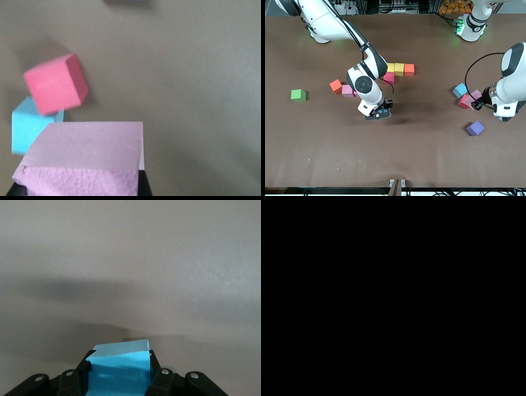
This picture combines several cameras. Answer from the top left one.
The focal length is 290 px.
[request] Give me the depth of the point at (111, 195). Give it in inches. Leave out the unit.
[reply] 5.2
[request] Is the distance from the camera to the point at (119, 144) greater than the distance to the point at (206, 2)? Write 1 for yes and 0 for no.
[reply] 0
[request] Which has the larger depth value, the point at (250, 82) or the point at (65, 78)?
[reply] point at (250, 82)
[request] depth of the point at (13, 50)
Give it in inches. Leave out the unit.
[reply] 16.3
[request] Looking at this photo, what's the depth of the point at (210, 12) in inches? Leave out the unit.
[reply] 15.4
